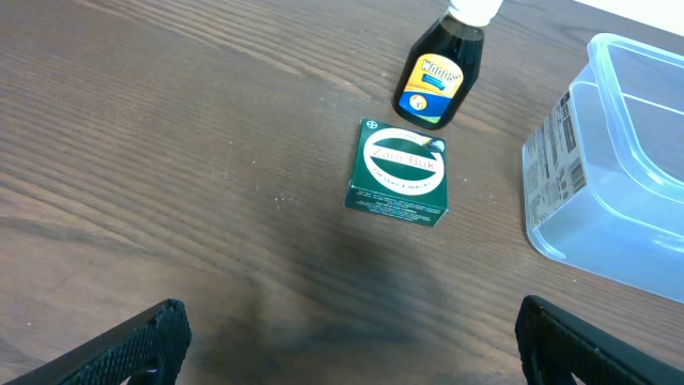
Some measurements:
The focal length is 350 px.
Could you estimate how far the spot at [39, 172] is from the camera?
Roughly 20.8 centimeters from the viewpoint.

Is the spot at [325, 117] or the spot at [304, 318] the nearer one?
The spot at [304, 318] is in front.

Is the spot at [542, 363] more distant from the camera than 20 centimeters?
no

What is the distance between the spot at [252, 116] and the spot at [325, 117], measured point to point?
Roughly 5.6 centimeters in a straight line.

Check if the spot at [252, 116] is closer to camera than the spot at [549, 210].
no

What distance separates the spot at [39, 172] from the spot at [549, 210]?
About 32.3 centimeters, straight-line.

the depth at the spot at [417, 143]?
Around 24.3 centimeters.

